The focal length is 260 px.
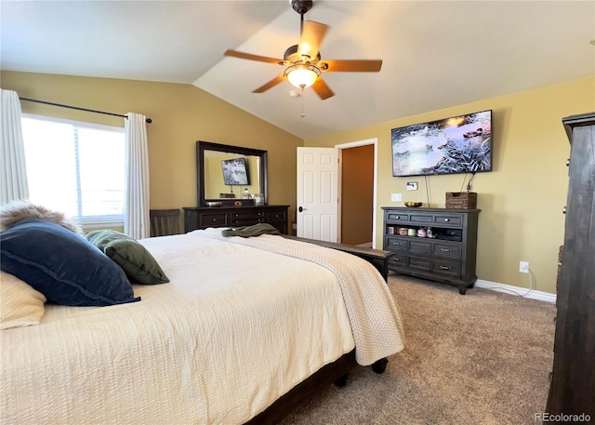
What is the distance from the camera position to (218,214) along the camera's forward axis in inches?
157

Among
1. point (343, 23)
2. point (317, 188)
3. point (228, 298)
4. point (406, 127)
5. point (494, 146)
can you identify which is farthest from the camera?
point (317, 188)

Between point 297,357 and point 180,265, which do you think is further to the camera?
point 180,265

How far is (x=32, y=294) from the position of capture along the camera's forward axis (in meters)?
0.82

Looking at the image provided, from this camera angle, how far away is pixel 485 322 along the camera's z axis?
2.37m

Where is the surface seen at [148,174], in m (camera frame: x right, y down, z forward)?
(-2.01, -0.51, 3.47)

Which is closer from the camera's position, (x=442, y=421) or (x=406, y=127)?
(x=442, y=421)

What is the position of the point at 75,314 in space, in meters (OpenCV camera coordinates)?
(-0.73, 0.34, 0.85)

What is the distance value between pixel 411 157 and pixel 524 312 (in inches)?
88.6

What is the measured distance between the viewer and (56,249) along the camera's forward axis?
2.87 ft

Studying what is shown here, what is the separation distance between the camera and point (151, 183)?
3689 mm

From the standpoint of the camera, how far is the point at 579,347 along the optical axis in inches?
39.2

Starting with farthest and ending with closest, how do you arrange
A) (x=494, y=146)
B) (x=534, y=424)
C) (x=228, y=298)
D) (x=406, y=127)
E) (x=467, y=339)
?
(x=406, y=127) > (x=494, y=146) > (x=467, y=339) > (x=534, y=424) > (x=228, y=298)

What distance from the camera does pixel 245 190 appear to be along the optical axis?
4.65m

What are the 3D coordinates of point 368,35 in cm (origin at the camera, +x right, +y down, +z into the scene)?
(71, -176, 257)

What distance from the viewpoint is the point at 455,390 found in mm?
1536

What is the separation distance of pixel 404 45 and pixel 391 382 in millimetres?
2978

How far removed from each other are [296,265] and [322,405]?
78 cm

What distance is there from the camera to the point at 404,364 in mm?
1768

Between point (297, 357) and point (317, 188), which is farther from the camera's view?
point (317, 188)

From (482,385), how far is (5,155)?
14.5ft

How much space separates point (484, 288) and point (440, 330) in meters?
1.59

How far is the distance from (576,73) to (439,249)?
223cm
